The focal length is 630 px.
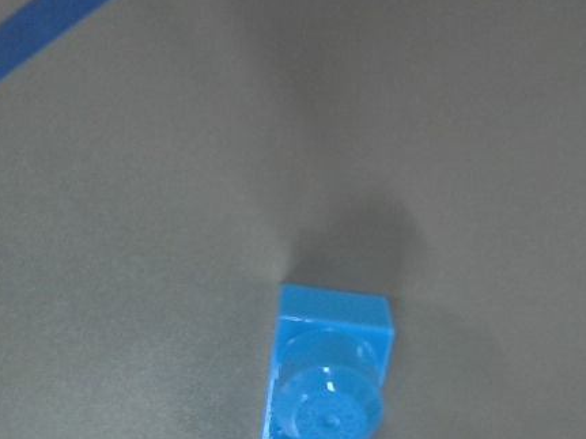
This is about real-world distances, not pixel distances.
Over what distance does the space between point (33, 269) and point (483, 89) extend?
0.135 m

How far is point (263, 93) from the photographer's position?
0.163m

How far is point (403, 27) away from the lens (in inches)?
6.13

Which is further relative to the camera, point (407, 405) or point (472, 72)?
point (407, 405)

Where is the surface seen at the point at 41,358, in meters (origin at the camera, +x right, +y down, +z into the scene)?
(-0.078, 0.043, 0.198)

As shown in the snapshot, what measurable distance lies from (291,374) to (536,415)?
94mm

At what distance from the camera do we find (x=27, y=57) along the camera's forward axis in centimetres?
16.2

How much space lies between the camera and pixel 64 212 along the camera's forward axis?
0.585 feet

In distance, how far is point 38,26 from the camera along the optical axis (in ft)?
0.523

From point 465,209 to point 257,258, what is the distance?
0.197ft

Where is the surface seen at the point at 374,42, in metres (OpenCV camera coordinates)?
(0.020, -0.044, 0.158)

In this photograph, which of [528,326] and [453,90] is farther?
[528,326]

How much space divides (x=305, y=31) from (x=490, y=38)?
0.046 meters

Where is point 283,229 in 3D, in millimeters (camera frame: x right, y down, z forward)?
(-3, 3, 178)

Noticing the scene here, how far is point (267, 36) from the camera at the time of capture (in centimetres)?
15.8

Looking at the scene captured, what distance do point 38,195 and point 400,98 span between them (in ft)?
0.332

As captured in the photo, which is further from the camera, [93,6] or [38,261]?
[38,261]

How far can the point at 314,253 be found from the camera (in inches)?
7.10

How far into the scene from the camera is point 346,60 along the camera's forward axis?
0.159 metres

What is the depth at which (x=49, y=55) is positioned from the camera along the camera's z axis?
162 mm
